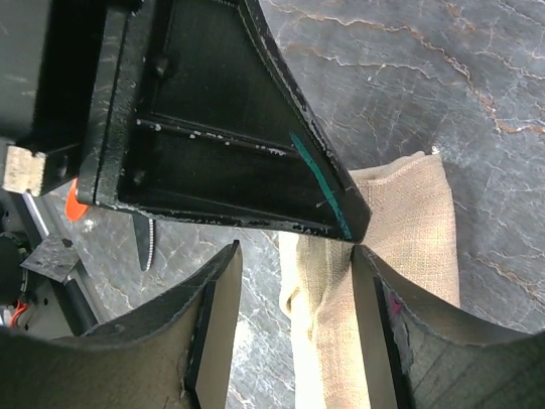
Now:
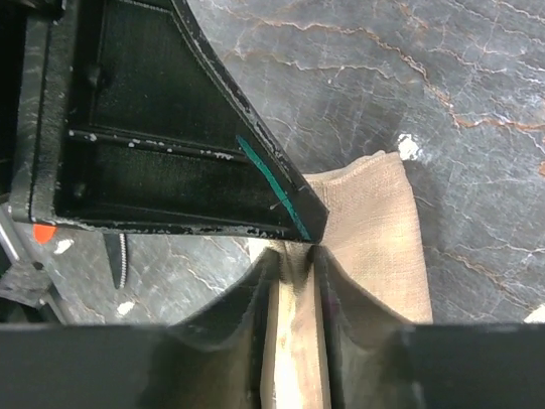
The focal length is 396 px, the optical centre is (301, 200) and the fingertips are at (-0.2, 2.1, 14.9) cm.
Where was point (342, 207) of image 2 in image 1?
[384, 206]
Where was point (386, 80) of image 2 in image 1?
[427, 80]
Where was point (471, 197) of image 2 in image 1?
[508, 204]
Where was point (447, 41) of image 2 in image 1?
[494, 44]
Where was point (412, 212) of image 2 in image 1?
[449, 214]
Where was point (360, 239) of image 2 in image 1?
[395, 239]
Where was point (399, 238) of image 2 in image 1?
[434, 240]
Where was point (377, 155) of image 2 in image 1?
[418, 156]
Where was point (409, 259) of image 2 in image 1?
[442, 261]
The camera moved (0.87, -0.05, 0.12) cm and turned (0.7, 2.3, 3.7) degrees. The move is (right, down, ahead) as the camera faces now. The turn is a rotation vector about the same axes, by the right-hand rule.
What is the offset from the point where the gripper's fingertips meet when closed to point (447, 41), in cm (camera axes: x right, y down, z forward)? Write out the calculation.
Match in image 1: (494, 44)
Lens distortion: small
With the camera's turn undone = (494, 44) rotated by (-0.7, -2.3, -3.7) degrees = (464, 41)
Disparity in x = 464 − 447 = 17 px
Pixels from centre = 464 − 301 = 163 px
Depth = (focal length × move right − pixels from centre × move ahead) / disparity = (396 × 0.87 − 163 × 0.12) / 17 = (344.52 − 19.56) / 17 = 324.96 / 17 = 19.1 cm
Right of the camera = (x − centre x) × depth / focal length = (447 − 301) × 19.1 / 396 = 7.0 cm
Down from the camera = (y − centre y) × depth / focal length = (41 − 200) × 19.1 / 396 = -7.7 cm
Offset = (right, down, depth) − fingertips = (7.0, -7.7, 19.1) − (-0.2, 2.1, 14.9) = (7.2, -9.8, 4.2) cm
Is that point where the fingertips would close? no
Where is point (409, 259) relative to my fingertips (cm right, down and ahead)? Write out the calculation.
Match in image 1: (442, 261)
Lens distortion: small
With the camera's turn undone = (442, 261) rotated by (-0.7, -2.3, -3.7) degrees = (428, 256)
Disparity in x = 428 − 409 = 19 px
Pixels from centre = 428 − 301 = 127 px
Depth = (focal length × move right − pixels from centre × move ahead) / disparity = (396 × 0.87 − 127 × 0.12) / 19 = (344.52 − 15.24) / 19 = 329.28 / 19 = 17.3 cm
Right of the camera = (x − centre x) × depth / focal length = (409 − 301) × 17.3 / 396 = 4.7 cm
Down from the camera = (y − centre y) × depth / focal length = (259 − 200) × 17.3 / 396 = 2.6 cm
Offset = (right, down, depth) − fingertips = (4.7, 2.6, 17.3) − (-0.2, 2.1, 14.9) = (4.9, 0.5, 2.4) cm
Is that point where the fingertips would close? no
